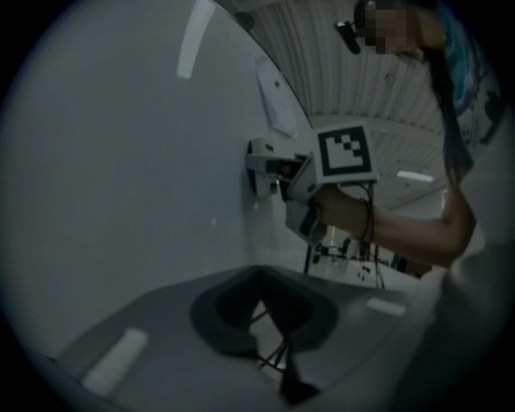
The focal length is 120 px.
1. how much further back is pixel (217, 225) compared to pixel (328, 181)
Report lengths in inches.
roughly 2.6 inches
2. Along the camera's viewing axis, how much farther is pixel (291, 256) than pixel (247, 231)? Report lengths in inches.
roughly 7.2 inches
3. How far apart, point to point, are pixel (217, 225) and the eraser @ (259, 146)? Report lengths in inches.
roughly 6.1 inches
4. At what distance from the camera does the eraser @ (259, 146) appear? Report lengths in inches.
roughly 8.1 inches
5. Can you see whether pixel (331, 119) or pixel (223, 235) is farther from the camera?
pixel (331, 119)
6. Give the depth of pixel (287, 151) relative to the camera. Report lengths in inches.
roughly 14.3 inches
